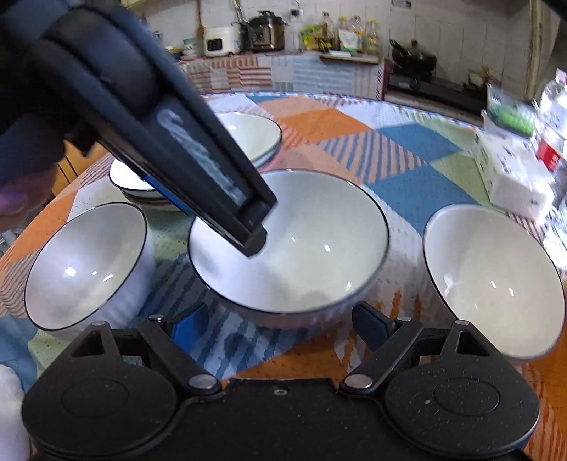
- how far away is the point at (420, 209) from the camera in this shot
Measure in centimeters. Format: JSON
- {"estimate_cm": 24.1}
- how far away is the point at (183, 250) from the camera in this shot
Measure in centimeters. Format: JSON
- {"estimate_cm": 22.4}
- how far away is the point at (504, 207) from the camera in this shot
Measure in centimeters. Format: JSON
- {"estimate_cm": 22.9}
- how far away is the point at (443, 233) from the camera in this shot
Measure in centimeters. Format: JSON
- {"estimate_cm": 15.1}
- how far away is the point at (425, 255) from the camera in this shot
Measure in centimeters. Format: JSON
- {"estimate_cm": 12.5}
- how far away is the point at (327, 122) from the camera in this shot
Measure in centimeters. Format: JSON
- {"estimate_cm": 40.7}
